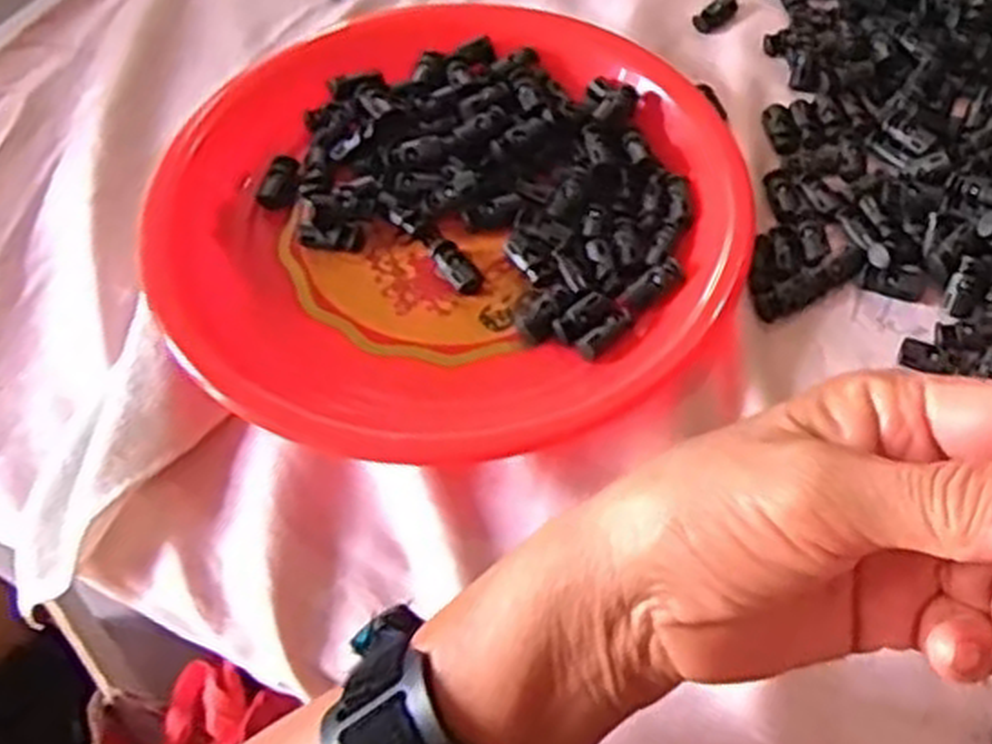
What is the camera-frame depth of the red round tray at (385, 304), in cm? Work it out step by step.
Edge pixels: (140, 235), (755, 235)
True size parallel to the image plane ~ 28.8 cm
Apparent size = 755 - 140 = 615 px
Focal length ~ 1010 px
Depth = focal length * true size / apparent size = 1010 * 28.8 / 615 = 47.3 cm
